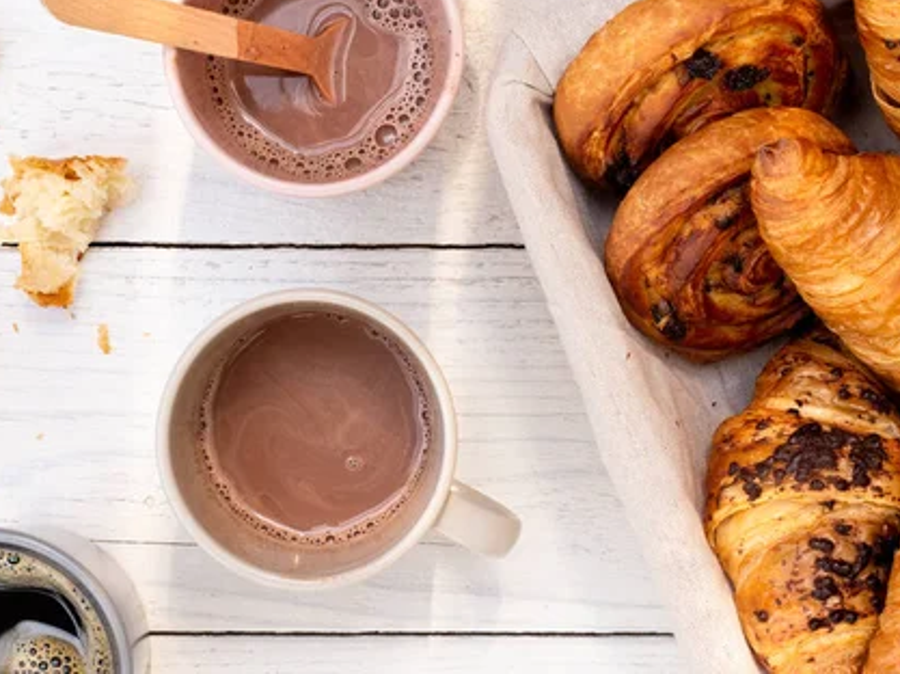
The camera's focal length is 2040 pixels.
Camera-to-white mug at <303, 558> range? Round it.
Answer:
62 cm
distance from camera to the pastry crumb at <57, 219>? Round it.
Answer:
66 cm
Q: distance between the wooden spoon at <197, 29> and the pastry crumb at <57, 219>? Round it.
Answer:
9 cm
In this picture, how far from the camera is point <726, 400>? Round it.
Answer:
63 cm
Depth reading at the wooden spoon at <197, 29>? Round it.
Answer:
60 cm
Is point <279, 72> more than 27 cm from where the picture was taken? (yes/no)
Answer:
yes
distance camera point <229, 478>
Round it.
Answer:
63 cm
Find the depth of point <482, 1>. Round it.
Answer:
68 cm
